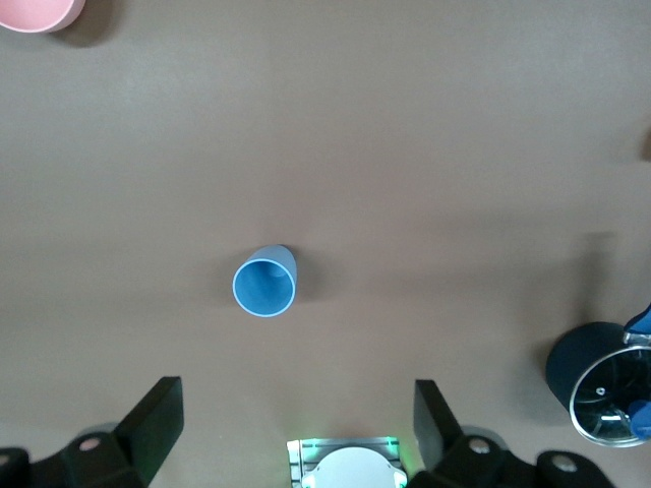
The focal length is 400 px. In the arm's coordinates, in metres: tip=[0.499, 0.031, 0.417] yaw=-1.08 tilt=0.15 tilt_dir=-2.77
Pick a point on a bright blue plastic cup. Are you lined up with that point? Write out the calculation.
Bright blue plastic cup: at (265, 280)
Spot straight below the gripper: (322, 210)
Gap right in the picture ≈ -0.084 m
Gap up in the picture ≈ -0.099 m
Picture right, in the arm's axes = (cos(yaw), sin(yaw)) = (cos(-1.08), sin(-1.08)) = (0.471, -0.882)
Picture up, in the arm's axes = (-sin(yaw), cos(yaw)) = (0.882, 0.471)
Move = gap right · picture right + gap up · picture up = -0.084 · (0.471, -0.882) + (-0.099) · (0.882, 0.471) = (-0.127, 0.027) m
Goal = tip + move = (0.499, 0.031) + (-0.127, 0.027) = (0.372, 0.058) m
Distance to move = √((-0.127)² + 0.027²) = 0.130 m
Lined up (within 0.02 m)? 0.130 ≥ 0.02, so no
